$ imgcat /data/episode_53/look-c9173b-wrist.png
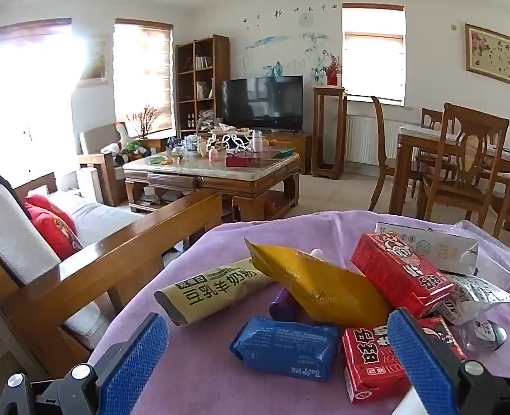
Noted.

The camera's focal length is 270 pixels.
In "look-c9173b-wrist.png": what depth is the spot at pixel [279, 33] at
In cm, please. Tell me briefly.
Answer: Close to 343.3 centimeters.
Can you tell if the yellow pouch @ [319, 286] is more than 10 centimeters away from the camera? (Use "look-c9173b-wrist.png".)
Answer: yes
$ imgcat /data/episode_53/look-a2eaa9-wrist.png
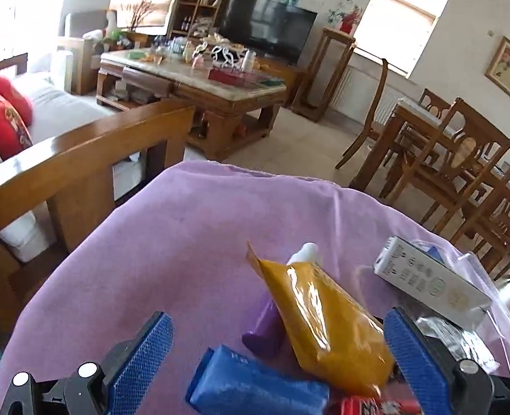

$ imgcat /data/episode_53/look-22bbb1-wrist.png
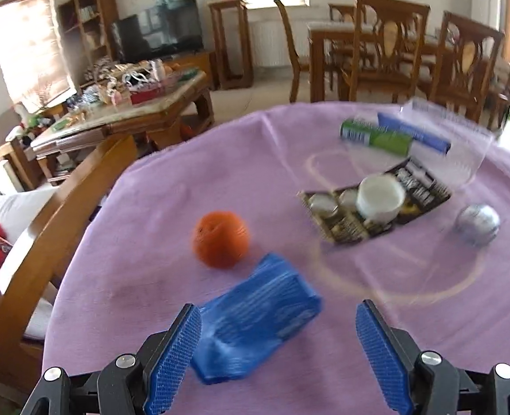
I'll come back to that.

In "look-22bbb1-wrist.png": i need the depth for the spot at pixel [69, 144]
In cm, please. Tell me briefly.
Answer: Its depth is about 164.1 centimeters.
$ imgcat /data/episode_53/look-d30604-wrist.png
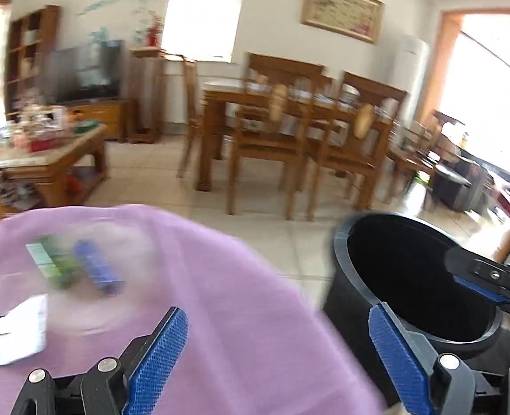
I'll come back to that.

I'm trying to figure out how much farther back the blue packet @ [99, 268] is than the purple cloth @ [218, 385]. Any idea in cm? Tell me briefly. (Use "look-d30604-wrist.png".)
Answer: 8.1 centimeters, approximately.
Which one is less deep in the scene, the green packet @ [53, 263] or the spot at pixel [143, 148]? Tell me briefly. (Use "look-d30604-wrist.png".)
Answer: The green packet @ [53, 263] is closest.
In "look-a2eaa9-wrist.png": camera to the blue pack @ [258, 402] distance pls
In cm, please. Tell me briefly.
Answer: Close to 10.6 centimeters.
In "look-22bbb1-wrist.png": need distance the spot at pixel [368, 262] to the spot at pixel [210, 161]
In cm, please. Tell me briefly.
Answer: Roughly 18.3 centimeters.
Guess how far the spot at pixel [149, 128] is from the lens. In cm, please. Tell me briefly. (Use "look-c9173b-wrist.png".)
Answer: The spot at pixel [149, 128] sits about 370.9 centimeters away.
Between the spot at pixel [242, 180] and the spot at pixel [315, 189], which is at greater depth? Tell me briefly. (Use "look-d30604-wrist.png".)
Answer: The spot at pixel [242, 180] is the farther one.
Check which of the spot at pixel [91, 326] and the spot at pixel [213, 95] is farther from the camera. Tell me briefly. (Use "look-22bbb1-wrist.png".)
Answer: The spot at pixel [213, 95] is the more distant one.
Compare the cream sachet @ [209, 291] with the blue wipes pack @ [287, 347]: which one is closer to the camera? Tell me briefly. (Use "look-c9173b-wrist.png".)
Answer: The blue wipes pack, I think.
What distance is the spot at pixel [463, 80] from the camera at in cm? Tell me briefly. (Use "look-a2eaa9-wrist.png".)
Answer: Somewhere near 236.8 centimeters.
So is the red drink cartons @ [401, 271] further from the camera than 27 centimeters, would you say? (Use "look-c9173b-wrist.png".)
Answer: no
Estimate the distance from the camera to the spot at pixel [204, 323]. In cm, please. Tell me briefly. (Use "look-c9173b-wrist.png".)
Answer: Maybe 23.6 centimeters.
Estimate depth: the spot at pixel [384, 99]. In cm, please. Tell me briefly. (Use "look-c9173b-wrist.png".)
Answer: 314.1 centimeters.
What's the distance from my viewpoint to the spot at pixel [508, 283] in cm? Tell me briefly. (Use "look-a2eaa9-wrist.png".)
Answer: It's about 184.8 centimeters away.
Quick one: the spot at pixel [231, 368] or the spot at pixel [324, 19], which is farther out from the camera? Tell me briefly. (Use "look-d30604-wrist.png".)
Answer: The farther one is the spot at pixel [324, 19].
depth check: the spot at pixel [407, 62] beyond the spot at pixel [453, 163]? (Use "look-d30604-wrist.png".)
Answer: yes
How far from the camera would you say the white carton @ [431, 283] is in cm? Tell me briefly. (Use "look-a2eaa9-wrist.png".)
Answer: The camera is 18.9 centimeters from the white carton @ [431, 283].
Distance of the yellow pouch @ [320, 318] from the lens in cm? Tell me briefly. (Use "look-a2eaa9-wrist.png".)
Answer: 12.9 centimeters.
